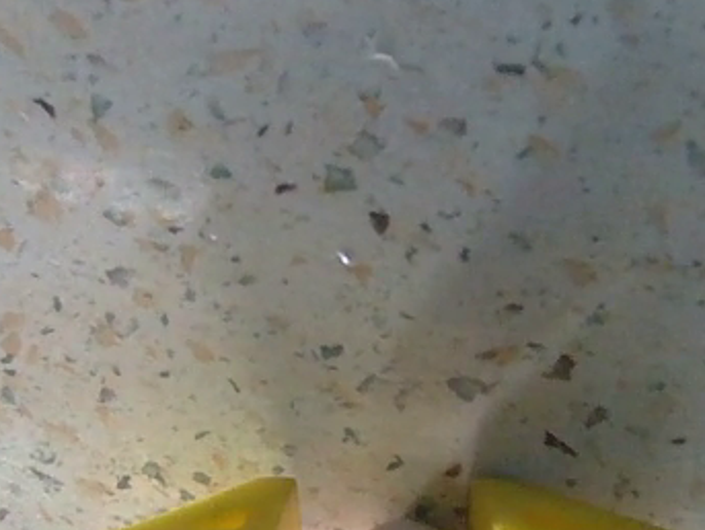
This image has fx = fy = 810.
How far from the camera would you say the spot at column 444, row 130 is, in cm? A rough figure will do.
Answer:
7 cm.
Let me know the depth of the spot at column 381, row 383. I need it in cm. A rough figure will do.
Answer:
9 cm.
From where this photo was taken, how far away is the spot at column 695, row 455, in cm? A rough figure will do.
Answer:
8 cm.
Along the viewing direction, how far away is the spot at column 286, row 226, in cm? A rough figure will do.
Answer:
8 cm.
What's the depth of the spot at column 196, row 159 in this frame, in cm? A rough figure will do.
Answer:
8 cm.
